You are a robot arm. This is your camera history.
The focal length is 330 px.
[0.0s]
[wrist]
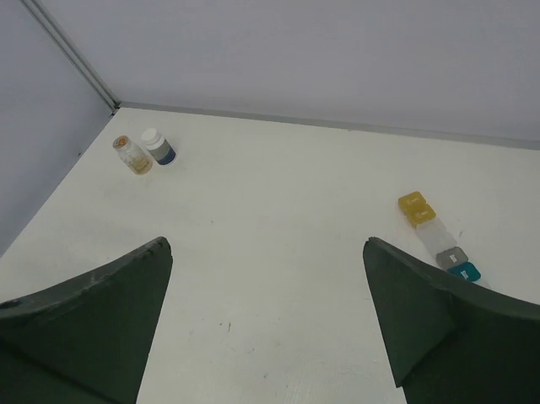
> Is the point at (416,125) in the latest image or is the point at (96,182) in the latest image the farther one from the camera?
the point at (96,182) in the latest image
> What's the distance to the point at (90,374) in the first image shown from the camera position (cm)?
8.2 centimetres
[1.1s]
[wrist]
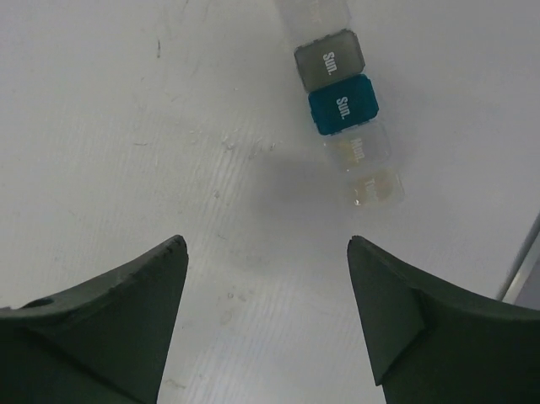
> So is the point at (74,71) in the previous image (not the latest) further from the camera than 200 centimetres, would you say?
no
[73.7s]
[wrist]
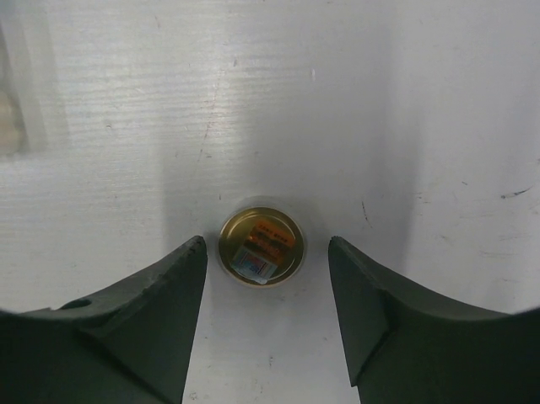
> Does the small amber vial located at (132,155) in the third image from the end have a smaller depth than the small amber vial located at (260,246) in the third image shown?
no
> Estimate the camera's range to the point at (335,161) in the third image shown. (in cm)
14.4 centimetres
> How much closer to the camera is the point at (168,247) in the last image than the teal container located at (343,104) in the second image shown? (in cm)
5.1 centimetres
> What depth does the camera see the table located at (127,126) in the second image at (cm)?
24.0 centimetres
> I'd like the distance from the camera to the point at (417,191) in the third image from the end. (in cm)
60.2 centimetres
